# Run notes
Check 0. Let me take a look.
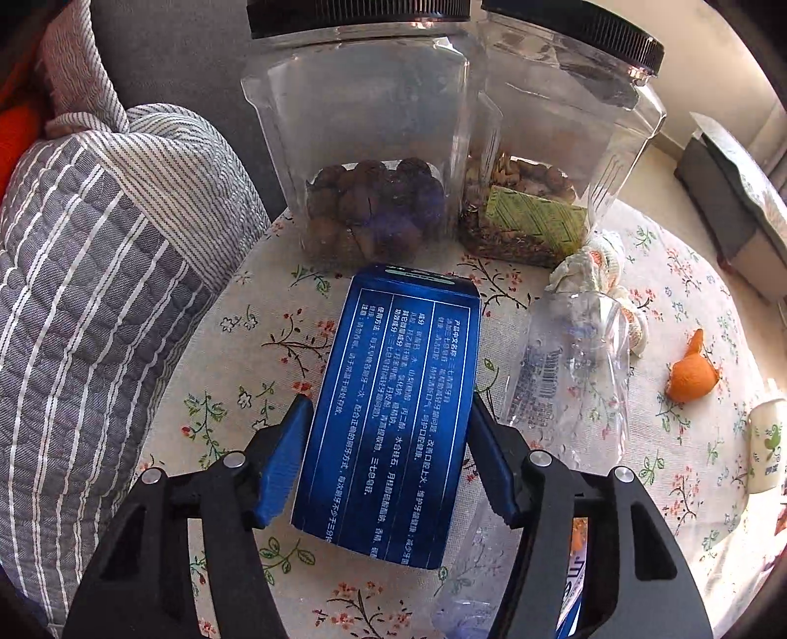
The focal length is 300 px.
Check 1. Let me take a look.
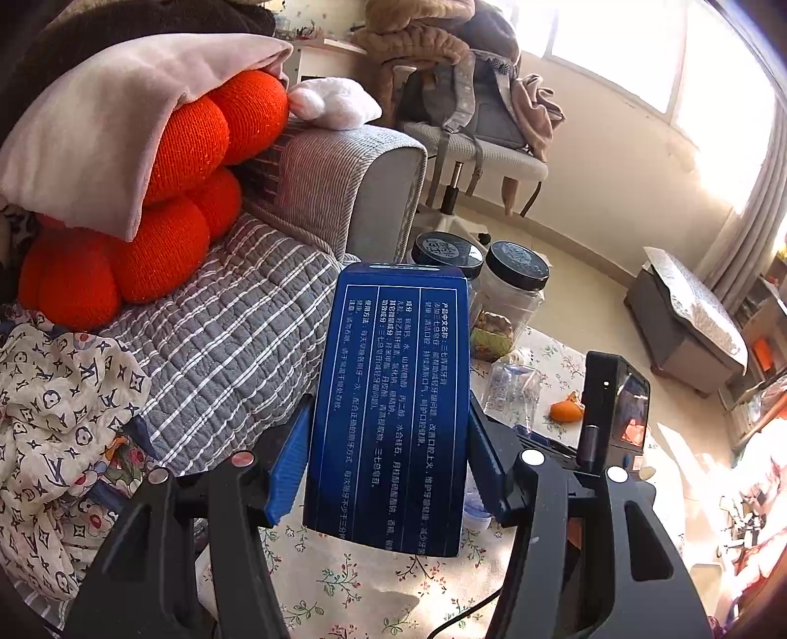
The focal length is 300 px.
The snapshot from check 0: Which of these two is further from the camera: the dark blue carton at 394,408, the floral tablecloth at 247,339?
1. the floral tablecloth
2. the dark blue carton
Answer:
1. the floral tablecloth
